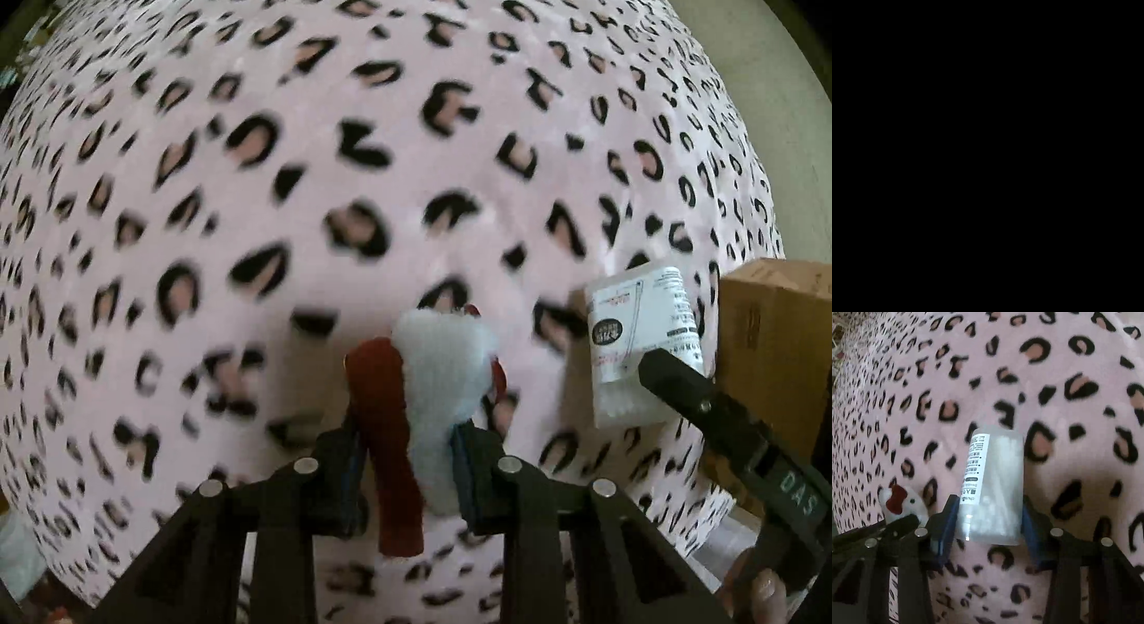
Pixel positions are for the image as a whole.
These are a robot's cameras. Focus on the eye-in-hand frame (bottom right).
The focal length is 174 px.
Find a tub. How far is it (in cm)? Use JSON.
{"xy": [994, 483], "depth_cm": 11.2}
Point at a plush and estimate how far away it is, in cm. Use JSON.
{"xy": [904, 503], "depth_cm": 14.9}
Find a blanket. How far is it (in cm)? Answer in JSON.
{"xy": [1048, 342], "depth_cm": 15.3}
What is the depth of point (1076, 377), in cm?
13.8
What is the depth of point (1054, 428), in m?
0.149
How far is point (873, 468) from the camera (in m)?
0.293
